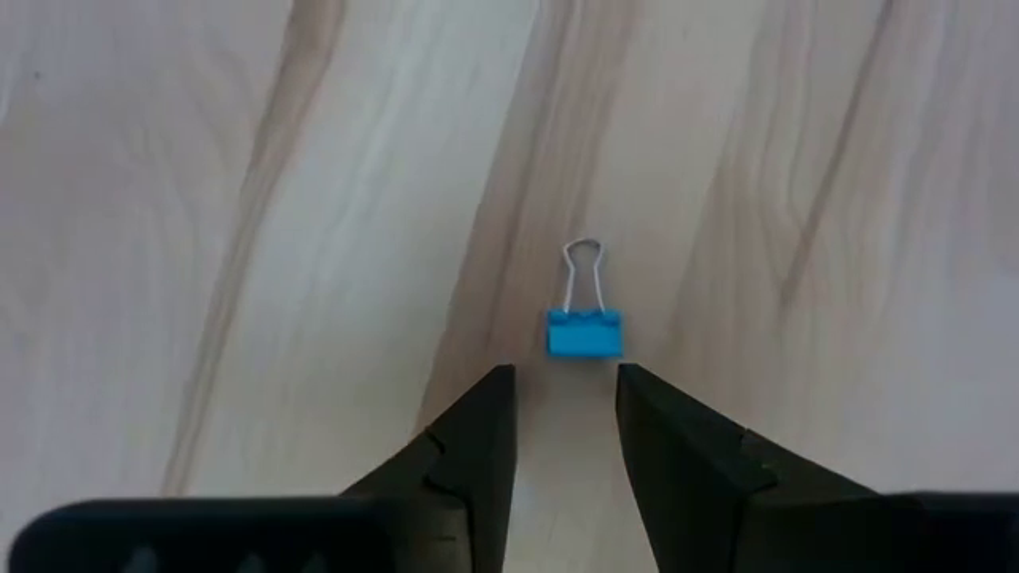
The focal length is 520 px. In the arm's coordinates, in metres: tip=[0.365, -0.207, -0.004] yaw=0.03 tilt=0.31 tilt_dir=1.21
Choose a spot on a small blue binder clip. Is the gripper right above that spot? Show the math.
Small blue binder clip: at (585, 333)
Spot straight below the gripper: (559, 379)
Gap right in the picture ≈ 0.004 m
Gap up in the picture ≈ 0.010 m
Picture right, in the arm's axes = (cos(yaw), sin(yaw)) = (cos(0.03), sin(0.03)) = (1.000, 0.030)
Picture up, in the arm's axes = (-sin(yaw), cos(yaw)) = (-0.030, 1.000)
Move = gap right × picture right + gap up × picture up = 0.004 × (1.000, 0.030) + 0.010 × (-0.030, 1.000) = (0.004, 0.010) m
New position = tip + move = (0.365, -0.207) + (0.004, 0.010) = (0.369, -0.197) m
Distance to move = √(0.004² + 0.010²) = 0.011 m
Lined up (within 0.02 m)? 0.011 < 0.02, so yes
